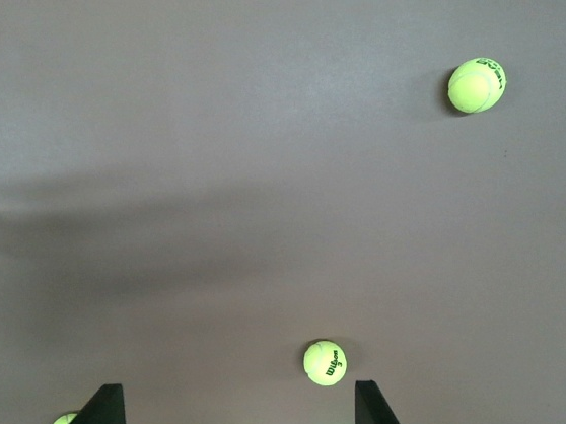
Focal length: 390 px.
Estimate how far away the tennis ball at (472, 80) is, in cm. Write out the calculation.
Physical span ≈ 6.4 cm
Endpoints: (458, 66), (494, 102)
Span in pixels = √((494 - 458)² + (102 - 66)²) = 51 px
Distance from the camera = focal length · physical span / span in pixels = 390 · 6.4 / 51 = 48.9 cm
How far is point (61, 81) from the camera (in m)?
0.548
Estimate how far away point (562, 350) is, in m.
0.645
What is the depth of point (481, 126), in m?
0.551
